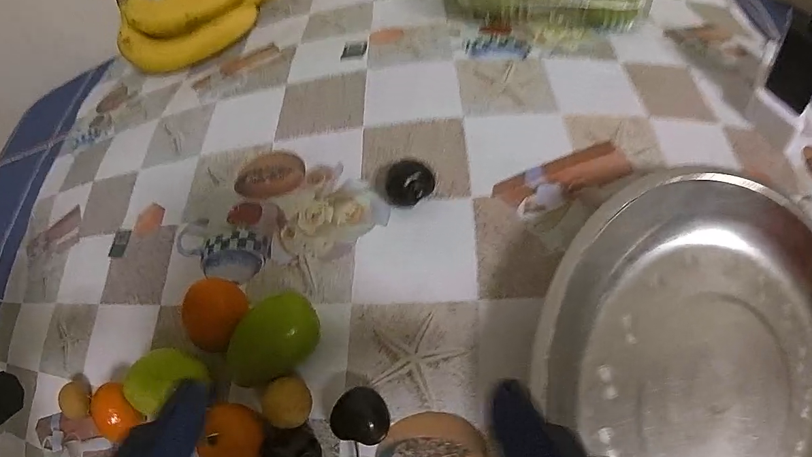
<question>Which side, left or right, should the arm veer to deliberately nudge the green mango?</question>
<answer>left</answer>
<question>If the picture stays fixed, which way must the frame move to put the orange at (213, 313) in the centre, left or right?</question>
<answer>left</answer>
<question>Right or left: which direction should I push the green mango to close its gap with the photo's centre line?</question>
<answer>right</answer>
